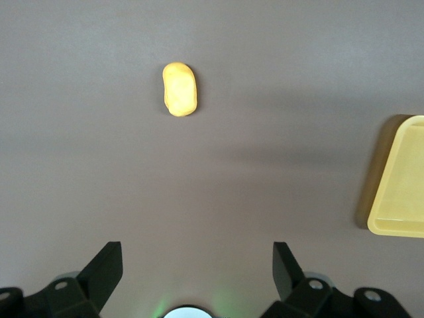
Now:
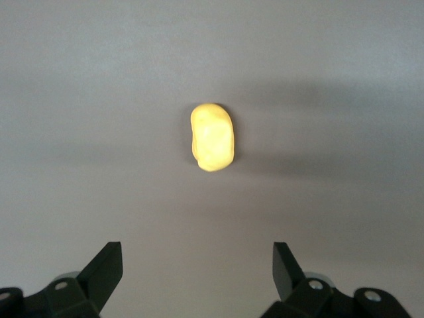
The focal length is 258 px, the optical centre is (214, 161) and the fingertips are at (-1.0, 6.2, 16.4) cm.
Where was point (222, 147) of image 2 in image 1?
[187, 95]
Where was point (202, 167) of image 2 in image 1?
[172, 113]
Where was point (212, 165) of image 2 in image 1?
[180, 110]
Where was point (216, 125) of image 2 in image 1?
[182, 77]
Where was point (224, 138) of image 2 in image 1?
[189, 88]
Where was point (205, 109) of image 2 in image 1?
[173, 66]
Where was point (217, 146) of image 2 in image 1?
[183, 94]
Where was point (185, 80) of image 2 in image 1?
[157, 44]
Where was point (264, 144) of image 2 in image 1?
[221, 96]
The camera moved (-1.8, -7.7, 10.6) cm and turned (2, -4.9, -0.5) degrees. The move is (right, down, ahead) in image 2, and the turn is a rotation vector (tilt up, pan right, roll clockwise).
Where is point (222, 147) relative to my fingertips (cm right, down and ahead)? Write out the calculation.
In image 1: (187, 95)
Lens distortion: small
With the camera's turn undone = (187, 95) rotated by (-2, 4.9, 0.5) degrees = (210, 105)
Parallax in y = 105 − 147 = -42 px
Pixels from centre = 105 − 161 = -56 px
Depth = (focal length × move down − pixels from centre × move ahead) / parallax = (258 × (-7.7) − (-56) × 10.6) / (-42) = (-1986.6 − (-593.6)) / (-42) = -1393 / (-42) = 33.2 cm
Right of the camera = (x − centre x) × depth / focal length = (222 − 214) × 33.2 / 258 = 1.0 cm
Down from the camera = (y − centre y) × depth / focal length = (147 − 161) × 33.2 / 258 = -1.8 cm
Offset = (right, down, depth) − fingertips = (1.0, -1.8, 33.2) − (-1.0, 6.2, 16.4) = (2.0, -8.0, 16.8) cm
Between the fingers? no
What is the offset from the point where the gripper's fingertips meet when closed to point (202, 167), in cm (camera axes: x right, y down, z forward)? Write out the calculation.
In image 1: (172, 113)
Lens distortion: small
With the camera's turn undone = (172, 113) rotated by (-2, 4.9, 0.5) degrees = (195, 122)
Parallax in y = 122 − 167 = -45 px
Pixels from centre = 122 − 161 = -39 px
Depth = (focal length × move down − pixels from centre × move ahead) / parallax = (258 × (-7.7) − (-39) × 10.6) / (-45) = (-1986.6 − (-413.4)) / (-45) = -1573.2 / (-45) = 35.0 cm
Right of the camera = (x − centre x) × depth / focal length = (202 − 214) × 35.0 / 258 = -1.6 cm
Down from the camera = (y − centre y) × depth / focal length = (167 − 161) × 35.0 / 258 = 0.8 cm
Offset = (right, down, depth) − fingertips = (-1.6, 0.8, 35.0) − (-1.0, 6.2, 16.4) = (-0.6, -5.4, 18.6) cm
Between the fingers? no
